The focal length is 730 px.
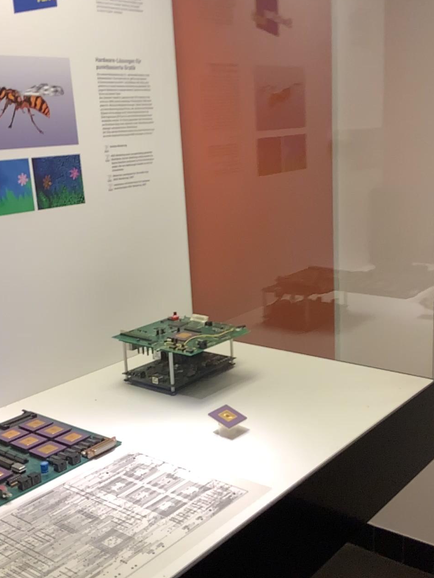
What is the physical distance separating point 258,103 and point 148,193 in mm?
459

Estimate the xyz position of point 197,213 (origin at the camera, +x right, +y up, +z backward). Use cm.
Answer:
(-4, 17, -165)

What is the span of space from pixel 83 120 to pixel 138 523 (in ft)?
2.23

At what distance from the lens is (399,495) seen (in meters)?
2.17

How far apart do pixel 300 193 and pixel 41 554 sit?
4.40 ft

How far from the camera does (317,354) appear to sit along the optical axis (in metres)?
1.53

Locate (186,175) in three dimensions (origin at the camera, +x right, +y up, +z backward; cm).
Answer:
(-7, 25, -160)

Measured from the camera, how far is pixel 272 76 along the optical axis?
1820 mm

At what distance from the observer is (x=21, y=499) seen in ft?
2.76

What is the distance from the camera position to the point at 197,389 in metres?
1.30

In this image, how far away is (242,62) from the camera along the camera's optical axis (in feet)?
5.64

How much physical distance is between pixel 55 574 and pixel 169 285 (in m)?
0.86

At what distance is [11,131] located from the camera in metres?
1.23

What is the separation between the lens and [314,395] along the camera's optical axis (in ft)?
4.00

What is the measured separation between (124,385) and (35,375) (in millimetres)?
161

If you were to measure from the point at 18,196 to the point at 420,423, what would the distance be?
78 centimetres

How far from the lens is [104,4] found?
1316mm

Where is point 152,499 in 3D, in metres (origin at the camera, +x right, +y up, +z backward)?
(-0.08, -0.27, -0.93)
